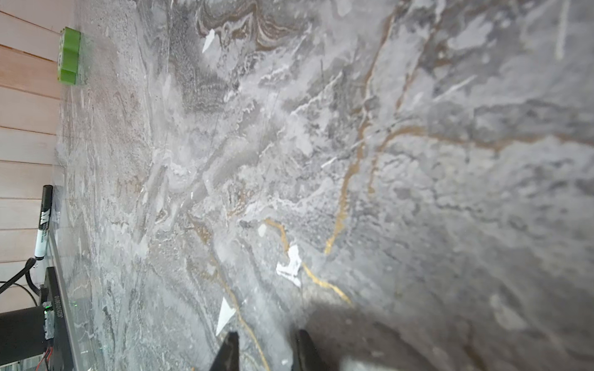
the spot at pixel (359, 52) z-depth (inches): 3.6
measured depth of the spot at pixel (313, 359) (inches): 3.4
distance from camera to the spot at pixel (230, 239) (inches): 5.0
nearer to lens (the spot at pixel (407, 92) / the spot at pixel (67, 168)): spot at pixel (407, 92)
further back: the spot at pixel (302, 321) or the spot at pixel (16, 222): spot at pixel (16, 222)
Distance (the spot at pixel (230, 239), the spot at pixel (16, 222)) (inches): 28.7
